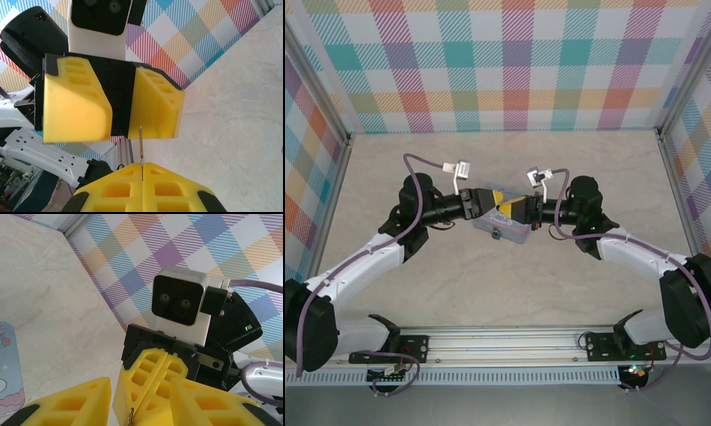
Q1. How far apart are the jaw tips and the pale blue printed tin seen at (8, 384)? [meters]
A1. 0.216

